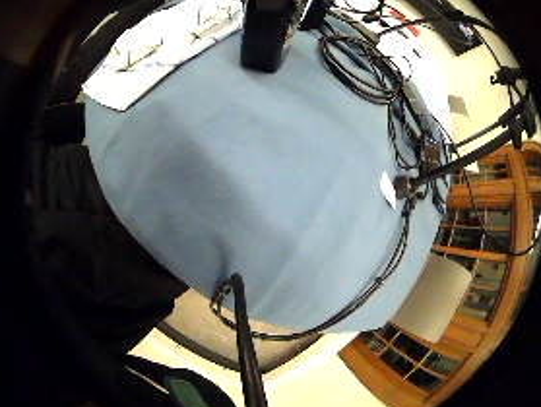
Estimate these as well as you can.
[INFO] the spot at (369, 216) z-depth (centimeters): 15.5
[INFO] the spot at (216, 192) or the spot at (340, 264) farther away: spot at (340, 264)
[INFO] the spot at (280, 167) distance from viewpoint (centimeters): 14.0
